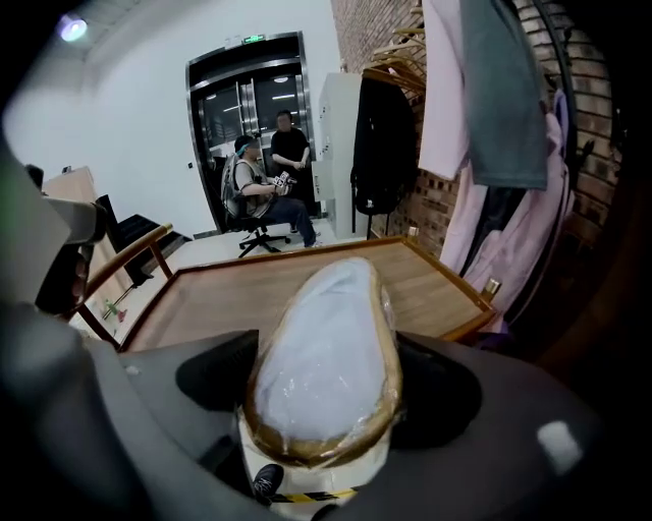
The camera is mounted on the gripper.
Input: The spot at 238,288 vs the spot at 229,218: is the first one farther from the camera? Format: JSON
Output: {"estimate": false}
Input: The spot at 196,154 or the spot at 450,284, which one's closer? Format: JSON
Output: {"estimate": "spot at 450,284"}
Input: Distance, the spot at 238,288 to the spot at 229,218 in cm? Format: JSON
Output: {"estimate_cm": 141}
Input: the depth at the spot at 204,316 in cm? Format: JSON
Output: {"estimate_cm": 22}
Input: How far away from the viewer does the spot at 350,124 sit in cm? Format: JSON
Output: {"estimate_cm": 123}
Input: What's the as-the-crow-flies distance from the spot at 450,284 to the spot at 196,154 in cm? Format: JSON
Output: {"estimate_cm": 334}
